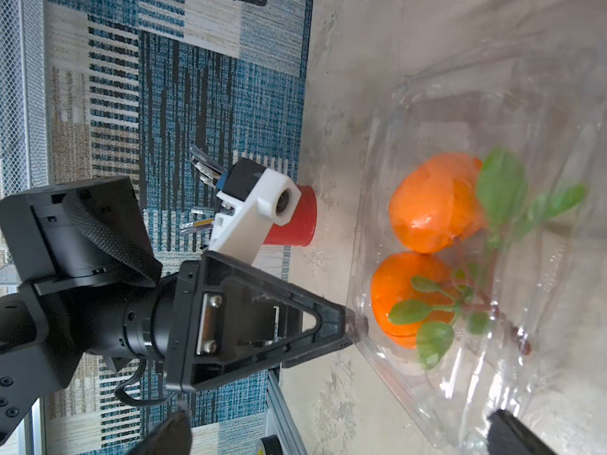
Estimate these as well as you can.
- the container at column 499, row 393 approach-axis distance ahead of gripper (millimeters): 77
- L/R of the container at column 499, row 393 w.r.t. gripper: right
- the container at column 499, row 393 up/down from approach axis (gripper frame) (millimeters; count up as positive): -76
